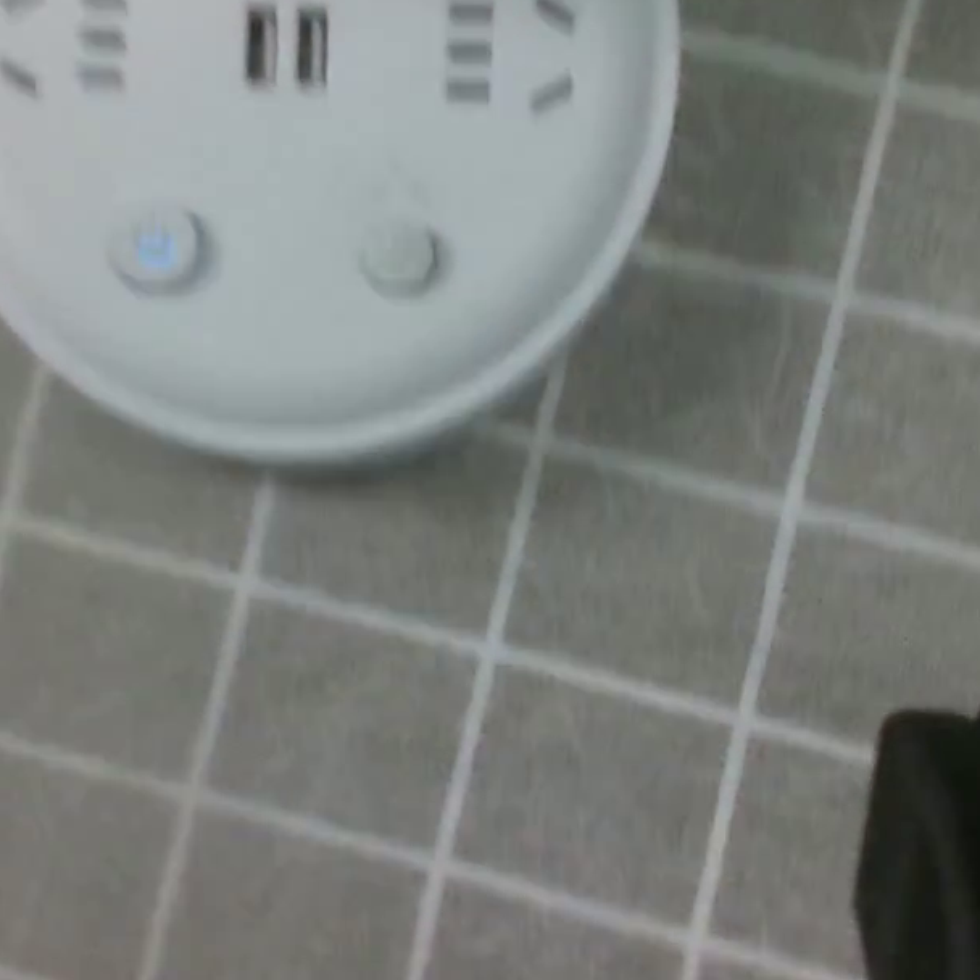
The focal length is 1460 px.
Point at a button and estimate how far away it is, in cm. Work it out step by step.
Pixel: (155, 249)
Edges: (110, 250), (200, 250)
Span in the image = 200 - 110 = 90 px
Real span: about 1.5 cm
Depth = focal length * real span / span in the image = 1460 * 1.5 / 90 = 24.3 cm
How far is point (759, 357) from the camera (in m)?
0.276
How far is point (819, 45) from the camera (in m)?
0.279
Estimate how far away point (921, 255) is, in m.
0.276
